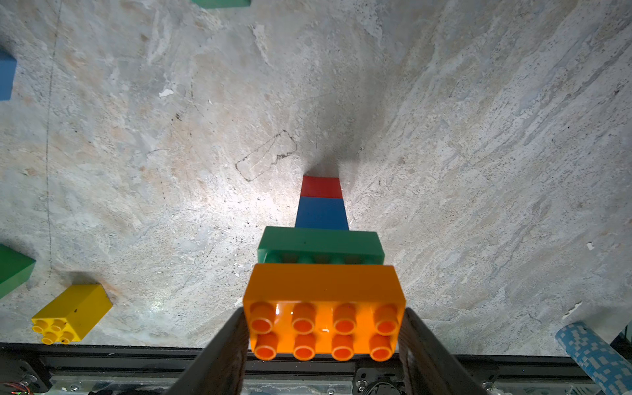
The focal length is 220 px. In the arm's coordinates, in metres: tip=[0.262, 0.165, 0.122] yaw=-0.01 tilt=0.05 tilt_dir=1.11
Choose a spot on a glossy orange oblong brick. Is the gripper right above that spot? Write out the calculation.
Glossy orange oblong brick: pixel (347, 295)
Where the gripper would land: (323, 321)
Offset right in the picture: about 0.010 m
Offset up in the picture: about 0.017 m
Picture right, in the arm's axes = (cos(yaw), sin(yaw)) = (cos(-0.01), sin(-0.01)) = (1.000, -0.010)
Picture up, in the arm's axes = (-sin(yaw), cos(yaw)) = (0.010, 1.000)
Move = offset right * picture right + offset up * picture up = 0.010 * (1.000, -0.010) + 0.017 * (0.010, 1.000) = (0.010, 0.017) m
Goal = tip + move = (0.262, 0.165) + (0.010, 0.017) = (0.272, 0.182) m
Length of the move = sqrt(0.010^2 + 0.017^2) = 0.01972 m
Lined up (within 0.02 m)? 0.01972 < 0.02, so yes
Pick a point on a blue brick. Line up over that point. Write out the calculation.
Blue brick: pixel (321, 213)
Where the gripper would land: (323, 321)
Offset right in the picture: about 0.001 m
Offset up in the picture: about 0.015 m
Picture right, in the arm's axes = (cos(yaw), sin(yaw)) = (cos(-0.01), sin(-0.01)) = (1.000, -0.010)
Picture up, in the arm's axes = (-sin(yaw), cos(yaw)) = (0.010, 1.000)
Move = offset right * picture right + offset up * picture up = 0.001 * (1.000, -0.010) + 0.015 * (0.010, 1.000) = (0.001, 0.015) m
Goal = tip + move = (0.262, 0.165) + (0.001, 0.015) = (0.263, 0.180) m
Length of the move = sqrt(0.001^2 + 0.015^2) = 0.015 m
Lined up to begin with (within 0.02 m)? 0.015 < 0.02, so yes
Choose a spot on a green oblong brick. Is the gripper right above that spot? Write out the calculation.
Green oblong brick: pixel (295, 244)
Where the gripper would land: (323, 321)
Offset right in the picture: about -0.013 m
Offset up in the picture: about 0.019 m
Picture right, in the arm's axes = (cos(yaw), sin(yaw)) = (cos(-0.01), sin(-0.01)) = (1.000, -0.010)
Picture up, in the arm's axes = (-sin(yaw), cos(yaw)) = (0.010, 1.000)
Move = offset right * picture right + offset up * picture up = -0.013 * (1.000, -0.010) + 0.019 * (0.010, 1.000) = (-0.013, 0.019) m
Goal = tip + move = (0.262, 0.165) + (-0.013, 0.019) = (0.249, 0.184) m
Length of the move = sqrt((-0.013)^2 + 0.019^2) = 0.023 m
Lined up (within 0.02 m)? 0.023 >= 0.02, so no
